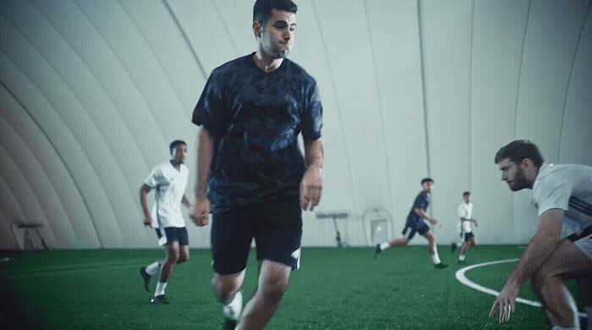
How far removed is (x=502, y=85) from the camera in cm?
2036

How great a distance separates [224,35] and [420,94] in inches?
304

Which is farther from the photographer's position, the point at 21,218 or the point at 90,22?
the point at 21,218

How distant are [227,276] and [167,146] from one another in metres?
20.6

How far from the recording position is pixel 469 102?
20.8m

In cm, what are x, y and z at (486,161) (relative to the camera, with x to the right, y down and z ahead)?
(757, -15, 2147)

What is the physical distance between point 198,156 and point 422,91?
18241 millimetres

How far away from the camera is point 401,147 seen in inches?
869

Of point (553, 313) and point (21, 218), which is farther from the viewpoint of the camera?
point (21, 218)

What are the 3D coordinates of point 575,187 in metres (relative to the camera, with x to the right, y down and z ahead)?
(2.05, 0.16, 3.97)

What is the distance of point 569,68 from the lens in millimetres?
19562

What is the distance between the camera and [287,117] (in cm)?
344

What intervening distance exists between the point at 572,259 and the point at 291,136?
2.30 m

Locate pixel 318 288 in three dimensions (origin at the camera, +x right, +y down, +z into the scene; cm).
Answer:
(38, 207, 908)

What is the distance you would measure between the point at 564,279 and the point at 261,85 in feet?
8.68

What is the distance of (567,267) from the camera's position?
3994 millimetres

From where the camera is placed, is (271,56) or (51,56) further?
(51,56)

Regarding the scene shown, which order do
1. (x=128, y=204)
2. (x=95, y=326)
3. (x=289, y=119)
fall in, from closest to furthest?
(x=289, y=119)
(x=95, y=326)
(x=128, y=204)

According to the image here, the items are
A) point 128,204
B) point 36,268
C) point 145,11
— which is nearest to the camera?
point 36,268

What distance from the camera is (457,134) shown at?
842 inches

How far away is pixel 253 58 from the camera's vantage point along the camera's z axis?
3.62 meters

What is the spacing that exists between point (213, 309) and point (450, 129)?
16.5m

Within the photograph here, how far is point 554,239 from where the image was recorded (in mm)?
3566
